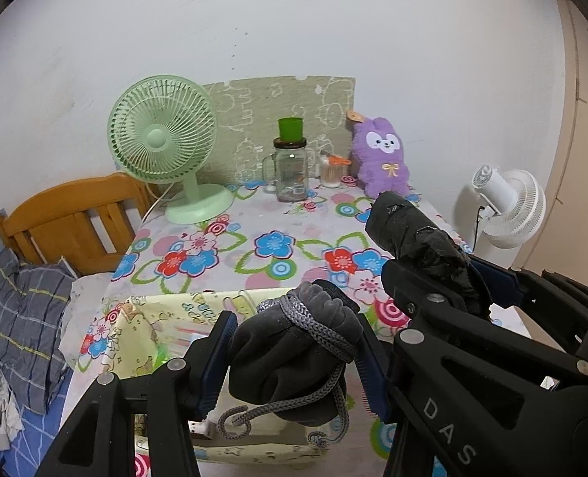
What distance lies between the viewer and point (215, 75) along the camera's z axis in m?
0.502

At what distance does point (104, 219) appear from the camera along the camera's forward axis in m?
0.643

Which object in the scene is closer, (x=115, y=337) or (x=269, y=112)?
(x=115, y=337)

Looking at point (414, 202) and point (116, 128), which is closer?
point (116, 128)

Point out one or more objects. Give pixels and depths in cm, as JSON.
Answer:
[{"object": "gray pouch", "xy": [288, 358], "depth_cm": 8.7}]

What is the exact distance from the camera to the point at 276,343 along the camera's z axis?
0.089 metres

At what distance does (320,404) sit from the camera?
0.286 feet

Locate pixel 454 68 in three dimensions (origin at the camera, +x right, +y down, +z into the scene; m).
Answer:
(0.485, -0.522, 0.511)

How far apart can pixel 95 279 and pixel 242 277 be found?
44.8 centimetres

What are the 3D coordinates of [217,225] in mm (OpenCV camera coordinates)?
(-162, -28, 514)

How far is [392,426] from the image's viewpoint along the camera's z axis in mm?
196

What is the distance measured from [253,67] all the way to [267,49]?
0.060 metres

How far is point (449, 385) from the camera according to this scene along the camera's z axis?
42 millimetres

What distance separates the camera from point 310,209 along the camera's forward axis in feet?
1.806

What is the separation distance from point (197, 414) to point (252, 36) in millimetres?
675

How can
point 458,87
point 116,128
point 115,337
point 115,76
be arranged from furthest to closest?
point 458,87 > point 115,76 > point 116,128 > point 115,337

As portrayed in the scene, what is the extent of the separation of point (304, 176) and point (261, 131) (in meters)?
0.187

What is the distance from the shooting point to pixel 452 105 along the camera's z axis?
23.10 inches
